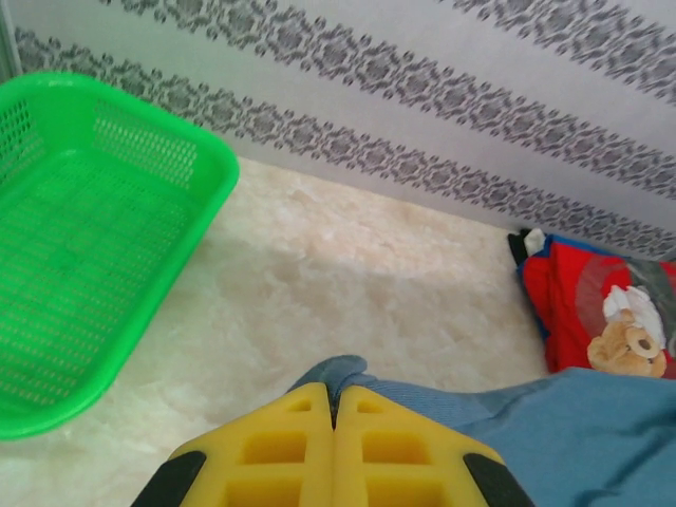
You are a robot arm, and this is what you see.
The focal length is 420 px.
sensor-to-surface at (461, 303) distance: 63.6 cm
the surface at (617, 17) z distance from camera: 49.3 cm
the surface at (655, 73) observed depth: 54.8 cm
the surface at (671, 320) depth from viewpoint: 63.8 cm
